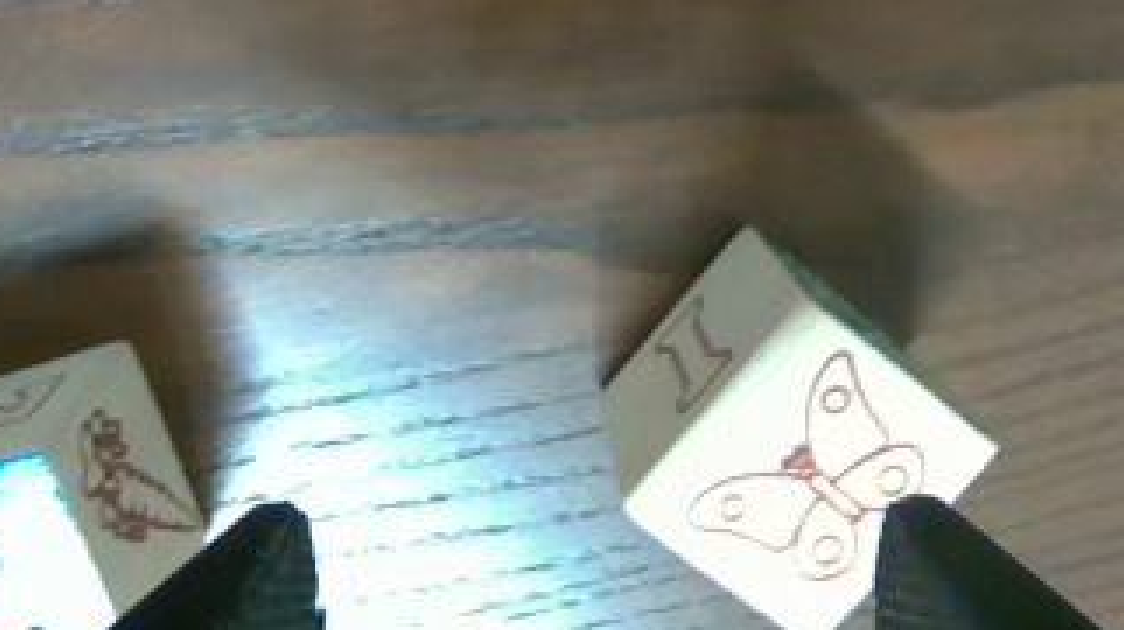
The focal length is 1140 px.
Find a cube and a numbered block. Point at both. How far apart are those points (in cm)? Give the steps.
Cube: pixel (782, 425), depth ≈ 11.8 cm
Numbered block: pixel (5, 523), depth ≈ 11.5 cm
Gap across the image ≈ 8.0 cm
Depth gap = 11.8 - 11.5 = 0.3 cm
Distance = sqrt(gap across the image^2 + depth gap^2) = sqrt(8.0^2 + 0.3^2) = 8.0 cm
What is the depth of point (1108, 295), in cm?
15.2
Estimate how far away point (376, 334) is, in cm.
14.4
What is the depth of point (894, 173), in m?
0.15
